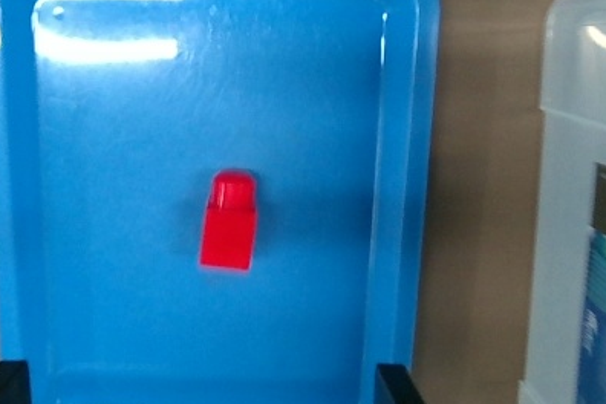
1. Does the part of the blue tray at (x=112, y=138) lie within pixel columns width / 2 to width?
No.
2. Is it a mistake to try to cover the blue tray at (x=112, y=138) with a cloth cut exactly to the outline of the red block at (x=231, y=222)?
Yes.
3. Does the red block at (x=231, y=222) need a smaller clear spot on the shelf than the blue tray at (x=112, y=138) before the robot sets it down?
Yes.
